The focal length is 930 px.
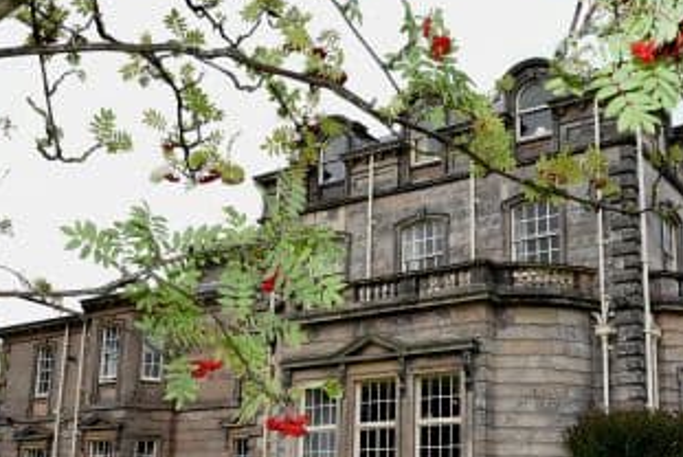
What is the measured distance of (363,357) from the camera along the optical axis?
19.7m

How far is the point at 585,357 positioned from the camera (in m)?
18.8

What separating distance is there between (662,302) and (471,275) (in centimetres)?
413

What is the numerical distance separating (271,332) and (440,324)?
1551cm

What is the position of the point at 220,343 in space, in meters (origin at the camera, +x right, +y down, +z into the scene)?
(-0.50, 0.48, 3.83)

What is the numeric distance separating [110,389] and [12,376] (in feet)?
17.6

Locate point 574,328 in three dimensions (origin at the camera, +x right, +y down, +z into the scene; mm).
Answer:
(4831, 2071, 18891)

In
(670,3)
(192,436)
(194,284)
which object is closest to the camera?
(670,3)

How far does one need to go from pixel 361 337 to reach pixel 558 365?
423cm

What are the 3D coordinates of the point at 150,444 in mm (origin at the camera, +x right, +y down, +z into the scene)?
(-6198, 7041, 29985)

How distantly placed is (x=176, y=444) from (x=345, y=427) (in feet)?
38.3

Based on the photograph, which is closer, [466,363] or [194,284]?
[194,284]

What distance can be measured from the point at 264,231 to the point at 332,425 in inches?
657

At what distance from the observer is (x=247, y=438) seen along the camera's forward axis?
28152 mm

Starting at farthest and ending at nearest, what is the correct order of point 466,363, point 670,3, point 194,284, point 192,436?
point 192,436 > point 466,363 > point 194,284 > point 670,3

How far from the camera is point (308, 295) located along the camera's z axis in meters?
3.69

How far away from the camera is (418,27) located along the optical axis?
3.90m

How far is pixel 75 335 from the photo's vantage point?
3235cm

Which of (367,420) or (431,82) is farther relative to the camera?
(367,420)

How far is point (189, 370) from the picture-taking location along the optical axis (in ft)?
12.9

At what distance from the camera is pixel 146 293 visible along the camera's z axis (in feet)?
12.3

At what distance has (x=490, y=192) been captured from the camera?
23499 mm

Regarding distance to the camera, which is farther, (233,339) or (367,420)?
(367,420)
